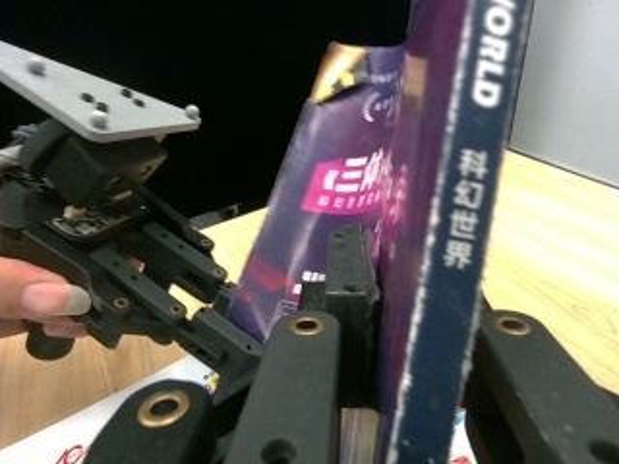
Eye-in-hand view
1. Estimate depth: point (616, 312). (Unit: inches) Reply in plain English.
About 10.7 inches.
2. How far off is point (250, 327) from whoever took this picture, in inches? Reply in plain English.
Close to 8.0 inches.
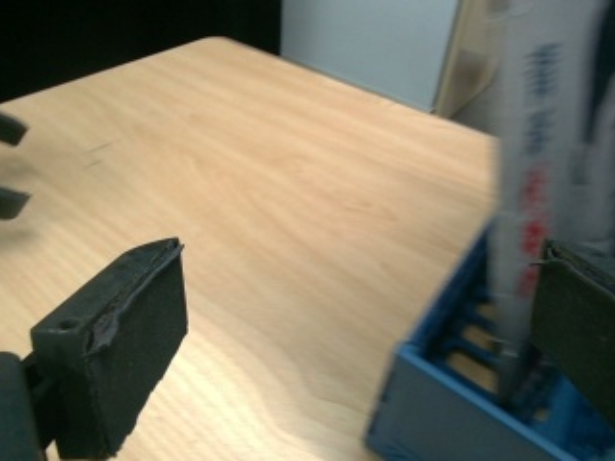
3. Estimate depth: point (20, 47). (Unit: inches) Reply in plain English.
About 50.1 inches.
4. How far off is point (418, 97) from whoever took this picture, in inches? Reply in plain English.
Close to 62.3 inches.
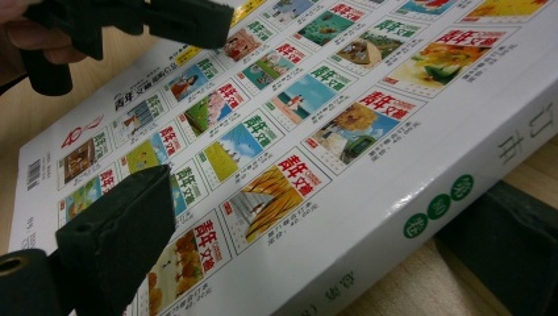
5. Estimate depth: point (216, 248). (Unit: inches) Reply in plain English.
About 3.4 inches.
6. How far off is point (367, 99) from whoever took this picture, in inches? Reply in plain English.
Close to 4.3 inches.
